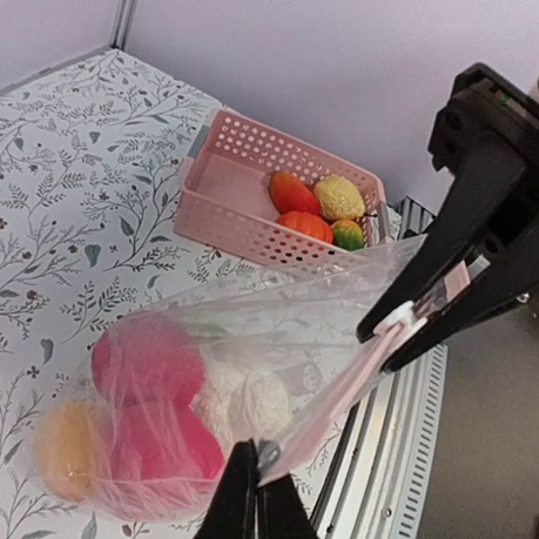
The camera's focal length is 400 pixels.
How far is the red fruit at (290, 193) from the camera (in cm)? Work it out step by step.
Real size ≈ 7.0 cm
Opposite edges: (268, 192), (314, 195)
Size in pixels = sqrt((314 - 268)^2 + (195 - 192)^2) = 46 px
Depth = focal length * real size / size in pixels = 400 * 7.0 / 46 = 60.9 cm
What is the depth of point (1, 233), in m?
0.410
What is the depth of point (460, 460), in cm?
44.1
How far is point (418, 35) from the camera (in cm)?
59.1
